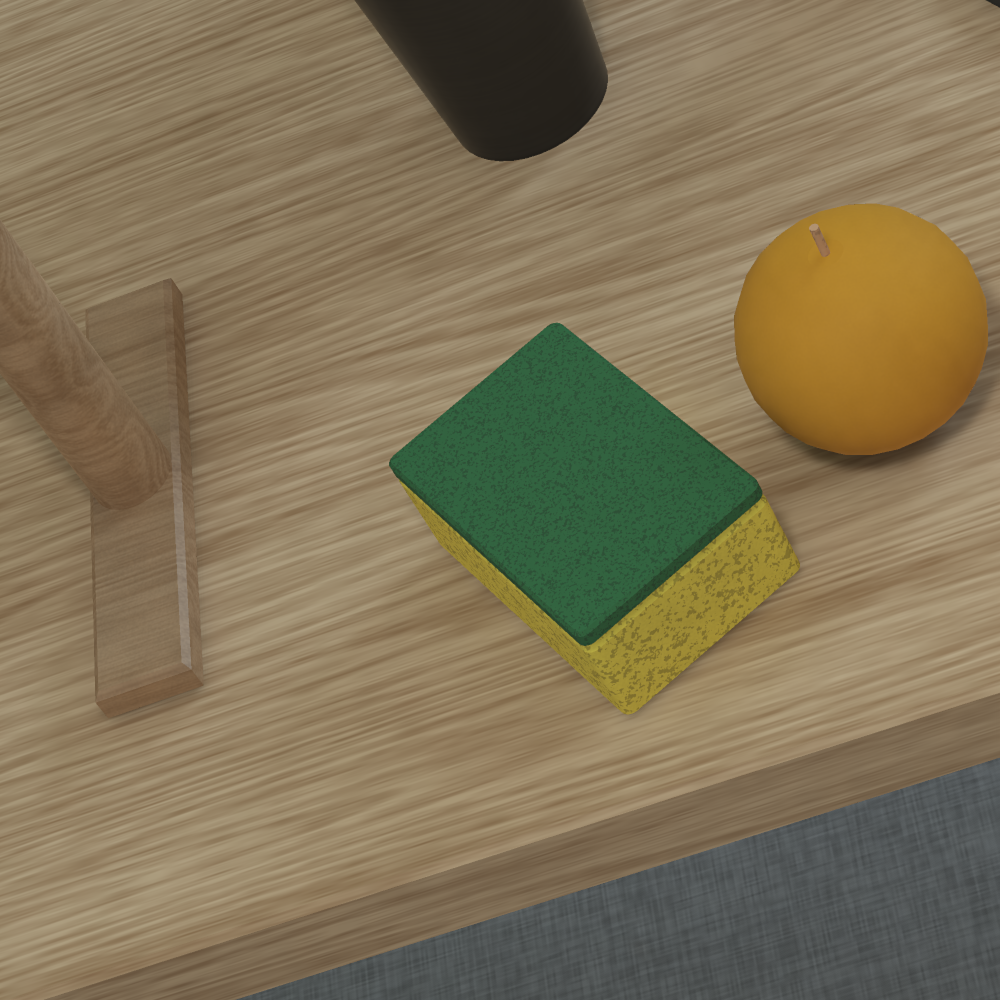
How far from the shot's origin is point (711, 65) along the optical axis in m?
1.01

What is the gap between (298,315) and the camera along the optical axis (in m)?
1.01

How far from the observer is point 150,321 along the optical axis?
3.326 ft

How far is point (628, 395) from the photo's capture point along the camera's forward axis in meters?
0.88

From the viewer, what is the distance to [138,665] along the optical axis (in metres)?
0.92

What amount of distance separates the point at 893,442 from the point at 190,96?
337 mm

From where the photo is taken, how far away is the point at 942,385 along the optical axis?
849 mm

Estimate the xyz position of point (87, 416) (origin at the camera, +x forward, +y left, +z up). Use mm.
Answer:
(937, 118, 24)

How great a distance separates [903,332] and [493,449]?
0.389 feet

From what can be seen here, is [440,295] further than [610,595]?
Yes

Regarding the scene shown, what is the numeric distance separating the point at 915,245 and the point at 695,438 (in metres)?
0.08

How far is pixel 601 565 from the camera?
2.772ft

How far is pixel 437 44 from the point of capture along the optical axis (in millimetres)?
970

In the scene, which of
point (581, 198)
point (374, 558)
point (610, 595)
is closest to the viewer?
point (610, 595)

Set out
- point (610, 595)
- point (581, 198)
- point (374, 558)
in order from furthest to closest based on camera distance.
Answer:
1. point (581, 198)
2. point (374, 558)
3. point (610, 595)

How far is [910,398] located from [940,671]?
0.07 metres

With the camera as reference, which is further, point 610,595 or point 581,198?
point 581,198

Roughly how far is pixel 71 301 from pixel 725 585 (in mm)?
293

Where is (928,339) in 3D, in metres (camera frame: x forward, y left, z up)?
(0.842, -0.110, 0.041)

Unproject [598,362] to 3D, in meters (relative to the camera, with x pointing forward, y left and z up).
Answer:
(0.891, -0.027, 0.037)

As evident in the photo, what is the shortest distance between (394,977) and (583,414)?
898 mm

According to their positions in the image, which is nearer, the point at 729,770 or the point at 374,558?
the point at 729,770

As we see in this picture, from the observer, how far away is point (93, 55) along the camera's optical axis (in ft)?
3.71
